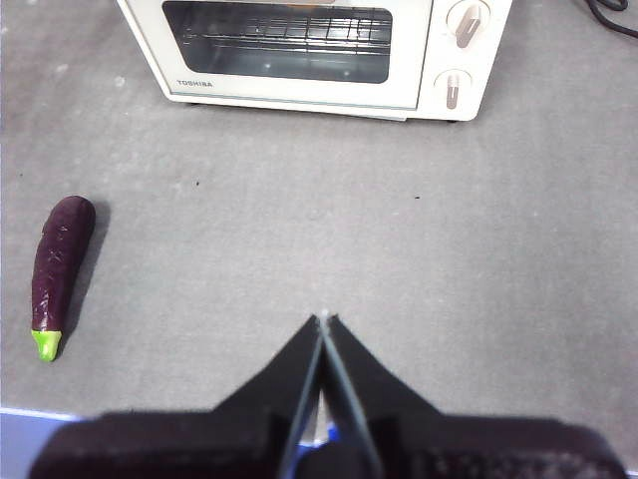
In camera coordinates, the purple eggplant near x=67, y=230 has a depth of 44.9 cm.
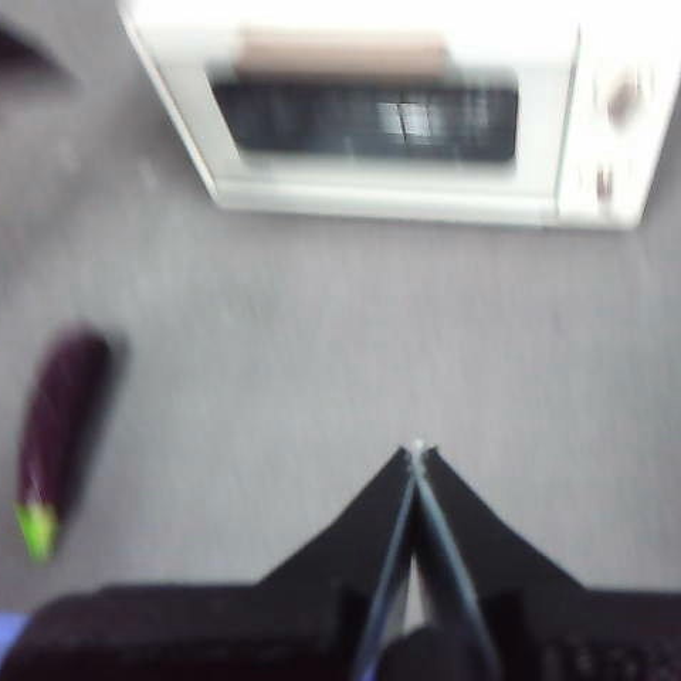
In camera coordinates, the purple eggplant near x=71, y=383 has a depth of 45.9 cm.
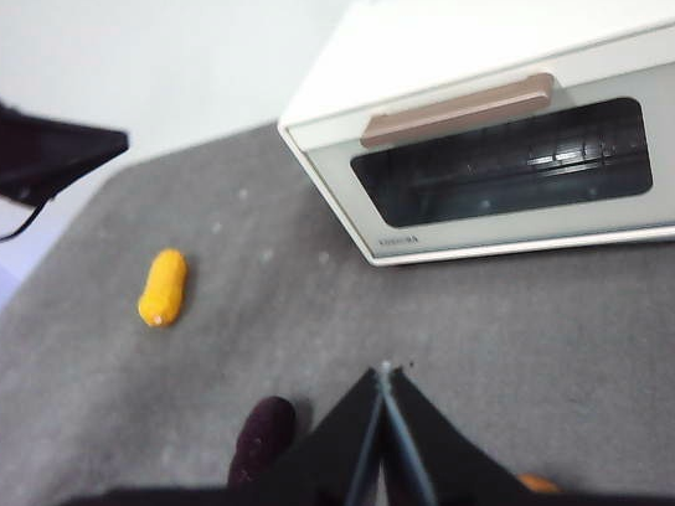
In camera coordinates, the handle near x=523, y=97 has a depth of 34.9 cm.
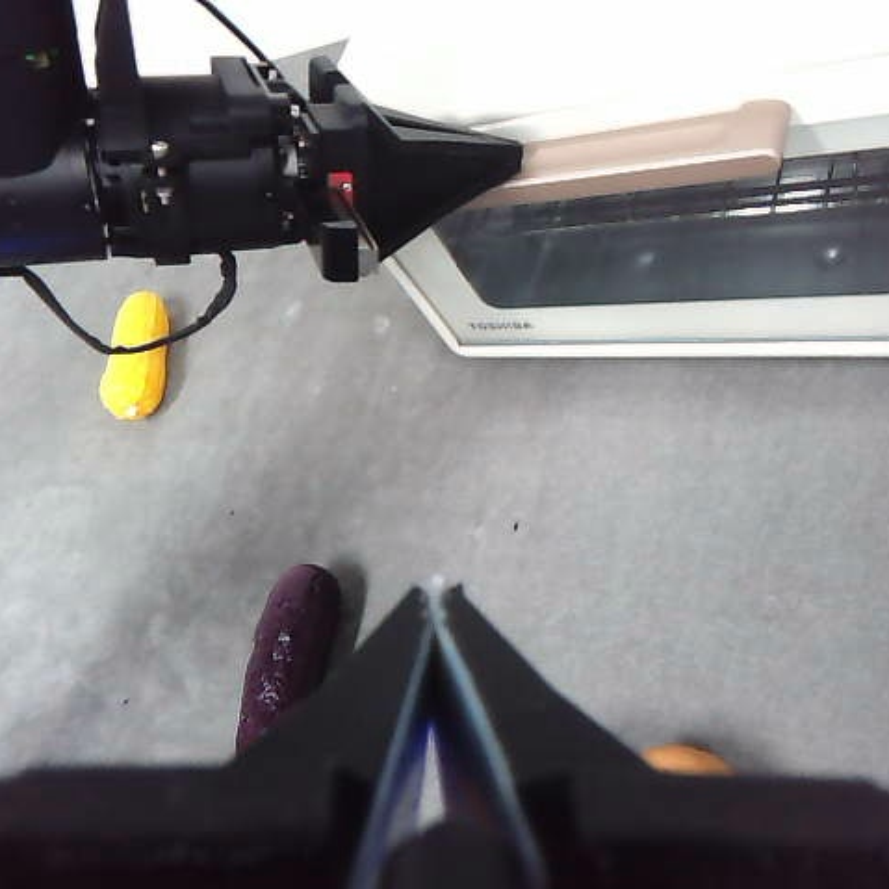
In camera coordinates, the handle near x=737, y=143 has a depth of 29.5 cm.
